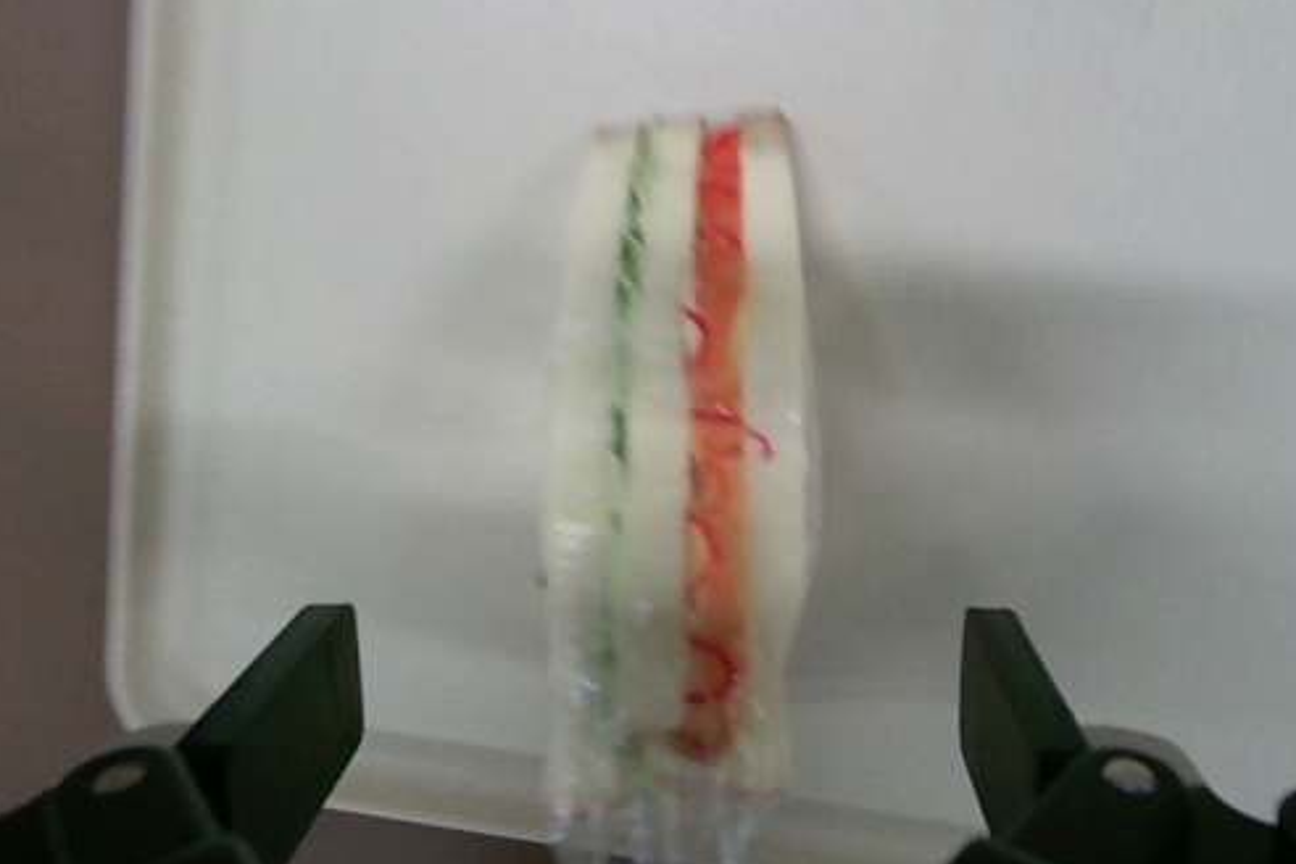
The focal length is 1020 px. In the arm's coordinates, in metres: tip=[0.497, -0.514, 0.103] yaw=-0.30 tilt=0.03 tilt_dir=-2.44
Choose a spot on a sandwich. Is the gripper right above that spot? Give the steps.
Sandwich: pixel (683, 520)
Where the gripper would land: (680, 551)
Offset right in the picture ≈ 0.001 m
Offset up in the picture ≈ 0.007 m
Picture right, in the arm's axes = (cos(yaw), sin(yaw)) = (cos(-0.30), sin(-0.30)) = (0.955, -0.296)
Picture up, in the arm's axes = (-sin(yaw), cos(yaw)) = (0.296, 0.955)
Move = offset right × picture right + offset up × picture up = 0.001 × (0.955, -0.296) + 0.007 × (0.296, 0.955) = (0.003, 0.006) m
New position = tip + move = (0.497, -0.514) + (0.003, 0.006) = (0.500, -0.508) m
Distance to move = √(0.003² + 0.006²) = 0.007 m
Lined up (within 0.02 m)? 0.007 < 0.02, so yes
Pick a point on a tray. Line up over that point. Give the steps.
Tray: pixel (1160, 312)
Where the gripper would land: (680, 551)
Offset right in the picture ≈ 0.117 m
Offset up in the picture ≈ 0.029 m
Picture right, in the arm's axes = (cos(yaw), sin(yaw)) = (cos(-0.30), sin(-0.30)) = (0.955, -0.296)
Picture up, in the arm's axes = (-sin(yaw), cos(yaw)) = (0.296, 0.955)
Move = offset right × picture right + offset up × picture up = 0.117 × (0.955, -0.296) + 0.029 × (0.296, 0.955) = (0.120, -0.007) m
New position = tip + move = (0.497, -0.514) + (0.120, -0.007) = (0.617, -0.521) m
Distance to move = √(0.120² + (-0.007)²) = 0.120 m
Lined up to begin with (within 0.02 m)? 0.120 ≥ 0.02, so no
